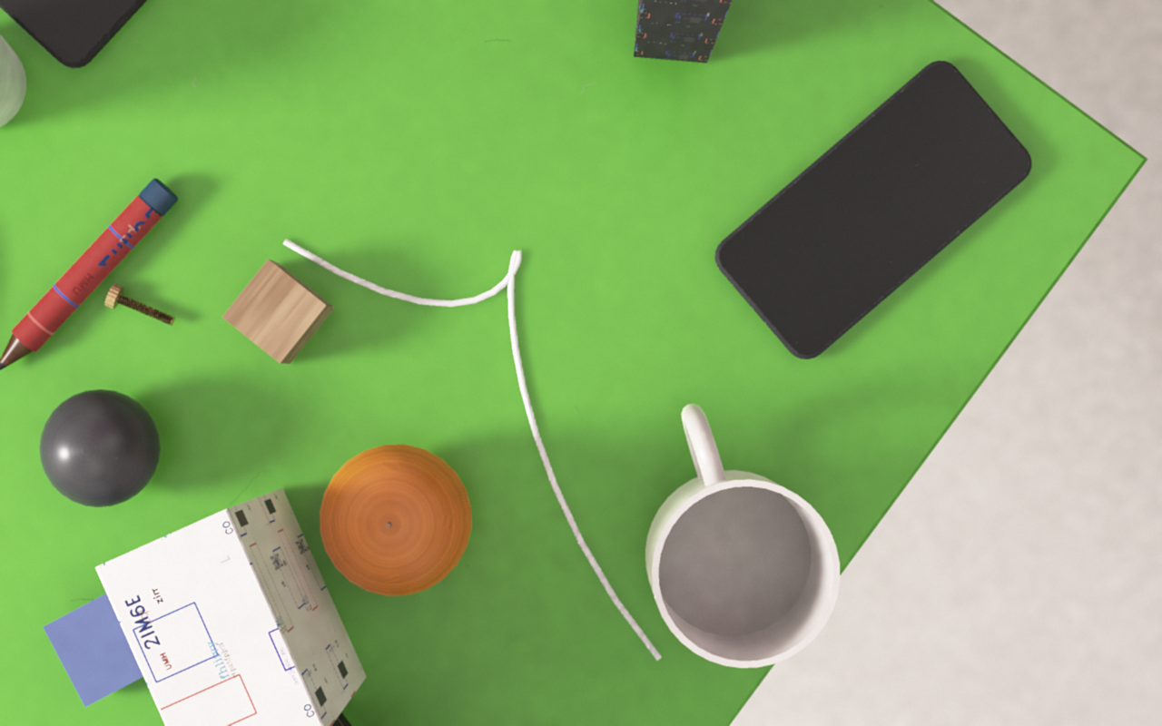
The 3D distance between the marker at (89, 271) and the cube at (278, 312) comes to 99 mm.
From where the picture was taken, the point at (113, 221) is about 1040 mm away.
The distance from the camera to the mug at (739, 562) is 1047 mm.
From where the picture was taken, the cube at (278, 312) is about 1016 mm away.
